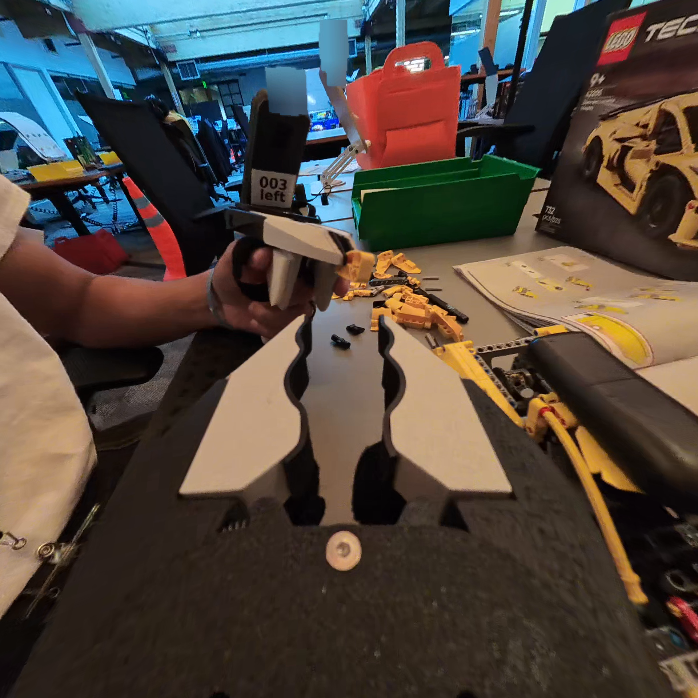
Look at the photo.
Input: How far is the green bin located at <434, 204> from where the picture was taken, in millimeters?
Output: 481mm
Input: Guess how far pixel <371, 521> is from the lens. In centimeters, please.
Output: 18.8cm
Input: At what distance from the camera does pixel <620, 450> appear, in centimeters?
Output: 13.1cm
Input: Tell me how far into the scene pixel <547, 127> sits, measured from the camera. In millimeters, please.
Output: 1002mm
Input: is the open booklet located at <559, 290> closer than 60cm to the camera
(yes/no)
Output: yes
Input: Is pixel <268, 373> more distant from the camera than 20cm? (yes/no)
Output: no
